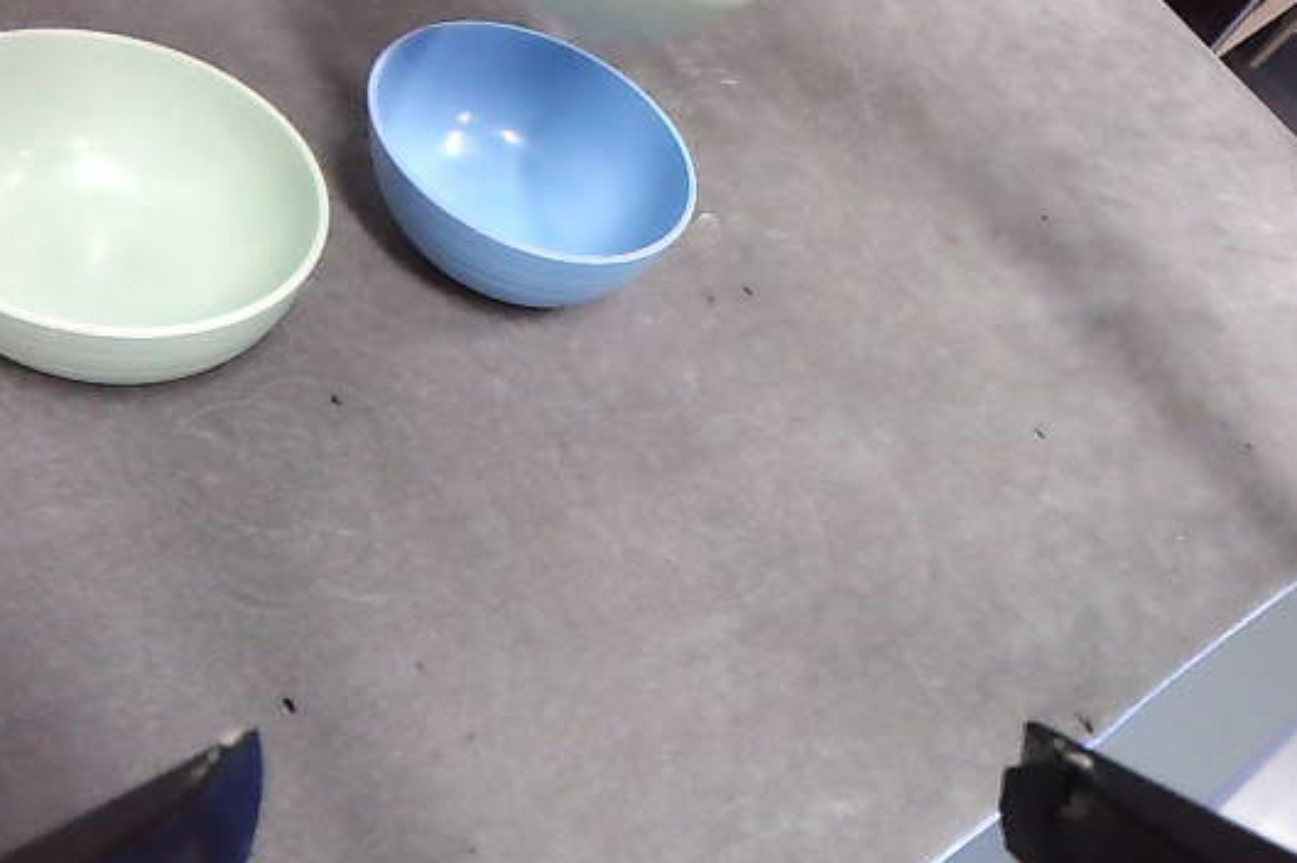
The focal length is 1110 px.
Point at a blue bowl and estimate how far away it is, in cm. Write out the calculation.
Position in the image: (528, 160)
Endpoints: (400, 40), (634, 274)
Size in the image = √((634 − 400)² + (274 − 40)²) = 331 px
Physical size ≈ 13.7 cm
Distance from the camera = focal length × physical size ÷ size in the image = 1110 × 13.7 ÷ 331 = 45.9 cm
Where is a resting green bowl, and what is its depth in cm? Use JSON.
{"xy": [94, 197], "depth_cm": 40.2}
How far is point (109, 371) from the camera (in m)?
0.346
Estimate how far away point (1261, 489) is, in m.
0.608
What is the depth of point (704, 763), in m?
0.386
